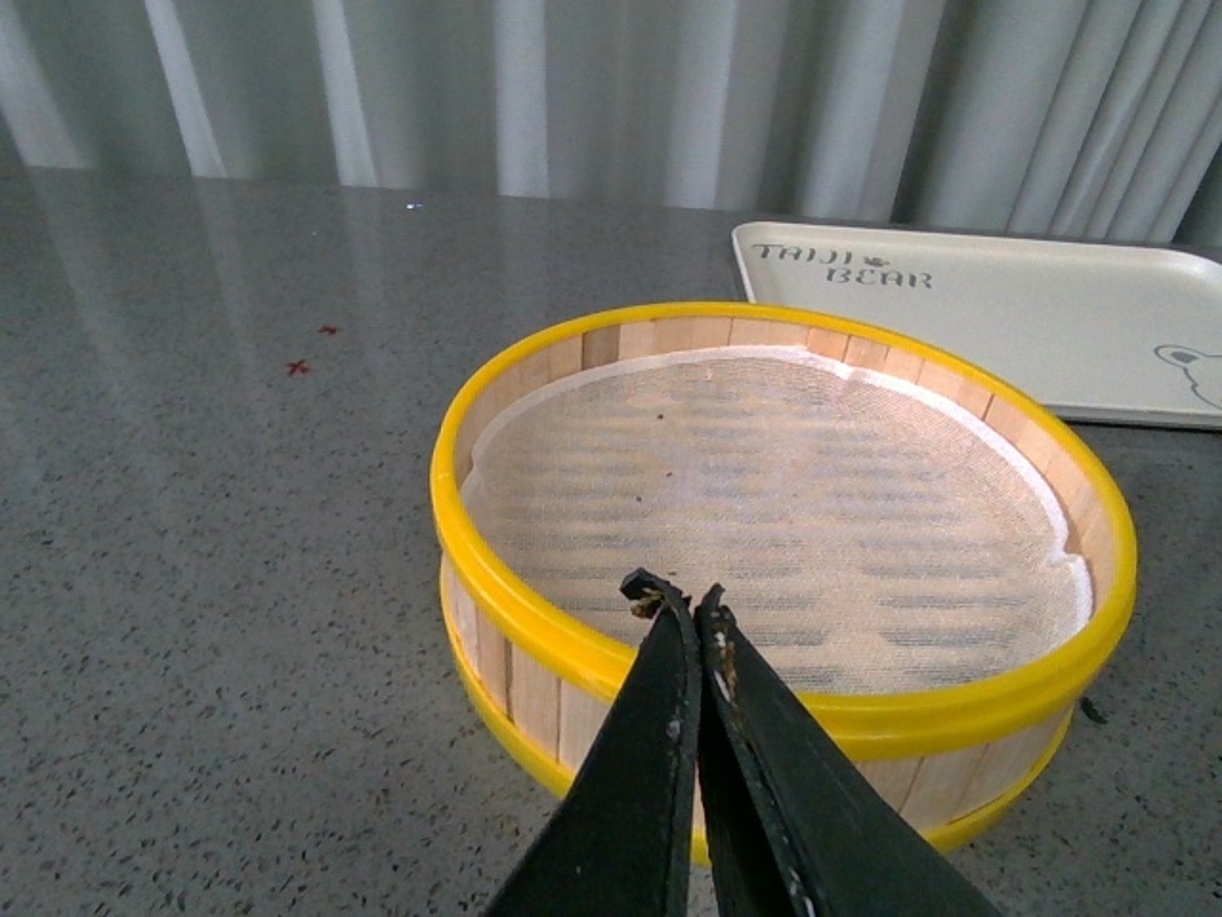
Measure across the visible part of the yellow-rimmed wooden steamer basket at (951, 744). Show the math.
Real size ≈ 18.6 cm
Edges: (436, 517), (1128, 616)
Size in pixels = sqrt((1128 - 436)^2 + (616 - 517)^2) = 699 px
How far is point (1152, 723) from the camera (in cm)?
24.7
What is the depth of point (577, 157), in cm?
67.8
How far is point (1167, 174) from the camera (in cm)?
64.0
